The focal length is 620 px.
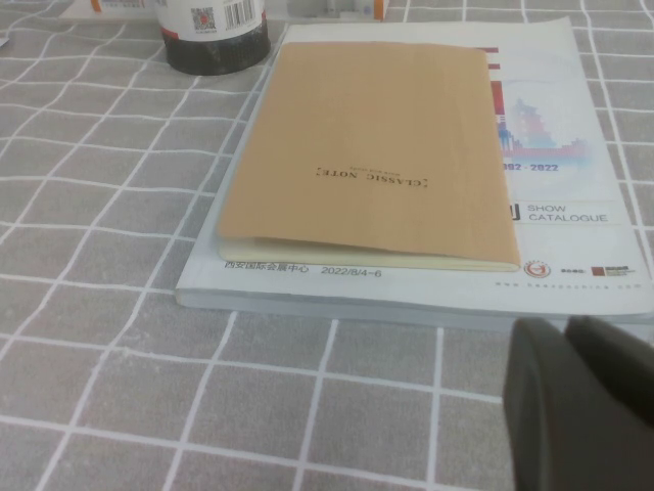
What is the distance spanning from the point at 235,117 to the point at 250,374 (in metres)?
0.217

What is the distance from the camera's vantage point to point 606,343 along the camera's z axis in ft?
0.315

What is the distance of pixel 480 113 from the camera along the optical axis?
1.228ft

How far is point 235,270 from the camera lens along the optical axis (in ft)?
0.972

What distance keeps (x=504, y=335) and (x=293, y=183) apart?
127mm

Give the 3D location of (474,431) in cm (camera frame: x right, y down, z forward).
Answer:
(6.1, 7.0, 24.1)

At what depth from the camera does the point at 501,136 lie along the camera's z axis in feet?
1.199

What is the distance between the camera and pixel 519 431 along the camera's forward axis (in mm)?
107

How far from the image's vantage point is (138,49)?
0.516 meters

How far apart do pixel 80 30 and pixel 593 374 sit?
0.575 meters

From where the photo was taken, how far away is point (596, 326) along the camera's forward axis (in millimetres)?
106

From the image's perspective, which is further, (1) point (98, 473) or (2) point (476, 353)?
(2) point (476, 353)

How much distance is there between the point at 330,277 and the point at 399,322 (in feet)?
0.124

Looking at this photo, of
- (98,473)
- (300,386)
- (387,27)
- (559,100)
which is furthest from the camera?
(387,27)

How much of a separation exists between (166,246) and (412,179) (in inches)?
5.35

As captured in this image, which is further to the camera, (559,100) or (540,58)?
(540,58)

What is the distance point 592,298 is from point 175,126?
0.284 metres

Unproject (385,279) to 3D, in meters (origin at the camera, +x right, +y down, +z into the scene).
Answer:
(0.031, 0.013, 0.286)

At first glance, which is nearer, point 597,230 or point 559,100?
point 597,230

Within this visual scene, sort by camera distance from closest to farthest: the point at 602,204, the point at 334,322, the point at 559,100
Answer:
1. the point at 334,322
2. the point at 602,204
3. the point at 559,100

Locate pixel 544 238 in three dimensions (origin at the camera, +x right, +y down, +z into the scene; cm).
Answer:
(10.9, -0.7, 30.2)

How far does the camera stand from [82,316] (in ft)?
0.981

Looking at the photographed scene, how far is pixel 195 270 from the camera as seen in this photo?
0.299m
